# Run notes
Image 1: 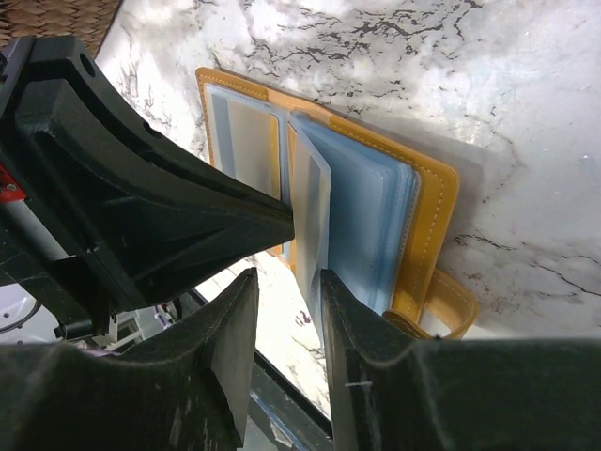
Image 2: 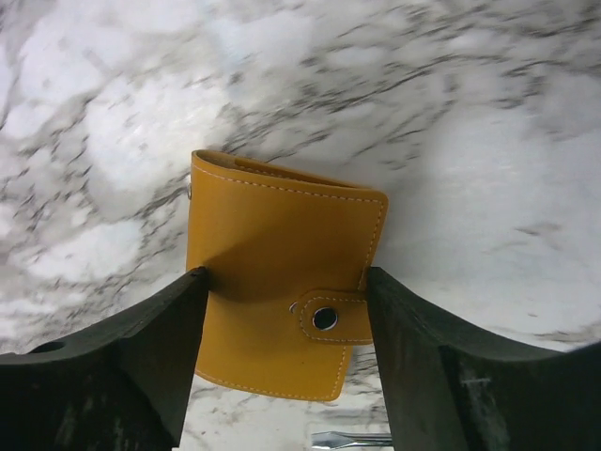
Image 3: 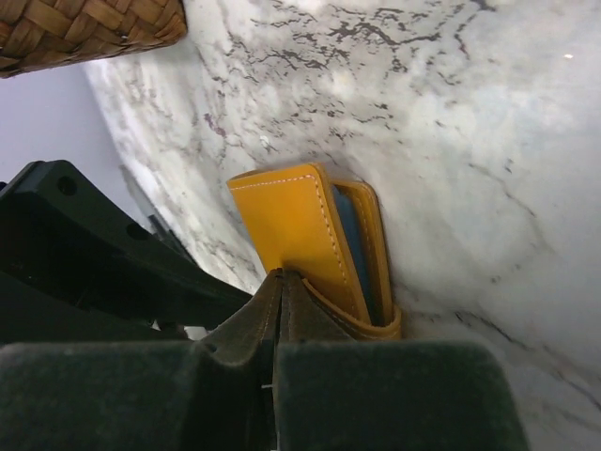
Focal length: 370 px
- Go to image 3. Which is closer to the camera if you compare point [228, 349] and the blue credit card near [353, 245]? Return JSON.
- {"answer": "point [228, 349]"}
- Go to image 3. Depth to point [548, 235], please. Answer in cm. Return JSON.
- {"answer_cm": 6.9}
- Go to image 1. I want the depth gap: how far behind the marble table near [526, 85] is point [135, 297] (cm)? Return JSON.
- {"answer_cm": 6.2}
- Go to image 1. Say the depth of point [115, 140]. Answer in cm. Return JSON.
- {"answer_cm": 12.3}
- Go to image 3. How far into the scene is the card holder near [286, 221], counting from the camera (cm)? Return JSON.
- {"answer_cm": 12.7}
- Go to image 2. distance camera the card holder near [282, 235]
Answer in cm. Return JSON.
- {"answer_cm": 13.3}
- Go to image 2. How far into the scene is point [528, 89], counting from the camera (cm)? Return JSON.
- {"answer_cm": 11.8}
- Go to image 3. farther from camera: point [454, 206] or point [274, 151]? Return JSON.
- {"answer": "point [274, 151]"}
